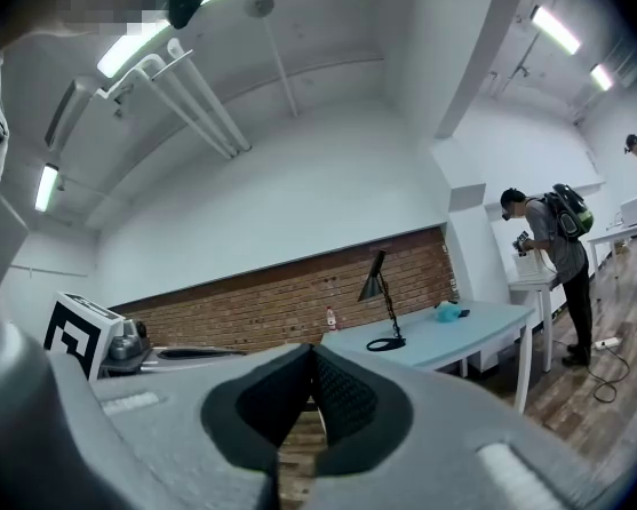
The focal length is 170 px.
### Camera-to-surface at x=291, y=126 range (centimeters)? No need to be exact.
The camera is separated from the surface at x=291, y=126 by 163 centimeters.

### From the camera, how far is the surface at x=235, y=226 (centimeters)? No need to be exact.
As far as I can tell, the surface at x=235, y=226 is 150 centimeters from the camera.

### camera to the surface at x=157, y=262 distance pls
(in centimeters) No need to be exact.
The camera sees the surface at x=157, y=262 at a depth of 160 centimeters.

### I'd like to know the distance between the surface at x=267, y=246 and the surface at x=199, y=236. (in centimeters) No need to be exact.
The 3D distance between the surface at x=267, y=246 and the surface at x=199, y=236 comes to 80 centimeters.

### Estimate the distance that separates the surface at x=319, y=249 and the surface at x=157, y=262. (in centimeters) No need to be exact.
Going straight from the surface at x=319, y=249 to the surface at x=157, y=262 covers 196 centimeters.

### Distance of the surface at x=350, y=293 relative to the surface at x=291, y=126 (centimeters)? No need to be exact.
The Euclidean distance from the surface at x=291, y=126 to the surface at x=350, y=293 measures 183 centimeters.

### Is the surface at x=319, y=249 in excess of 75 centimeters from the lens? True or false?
true

